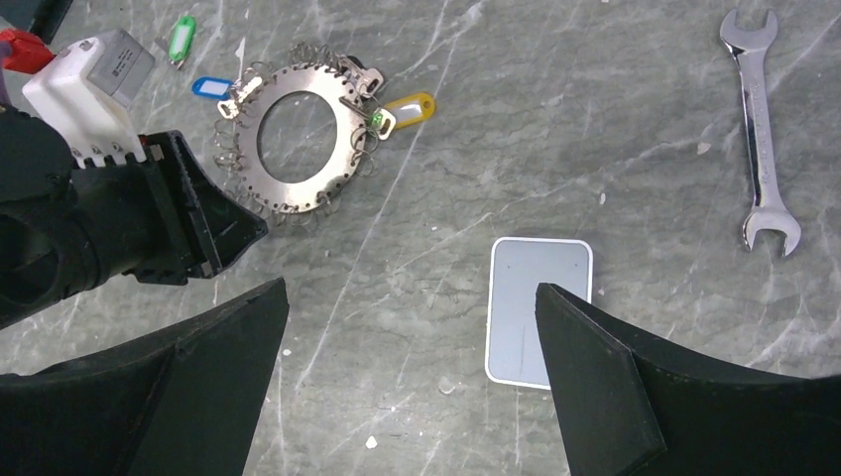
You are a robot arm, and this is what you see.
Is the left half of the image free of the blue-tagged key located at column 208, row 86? No.
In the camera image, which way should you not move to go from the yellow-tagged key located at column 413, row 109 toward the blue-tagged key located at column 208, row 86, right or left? Right.
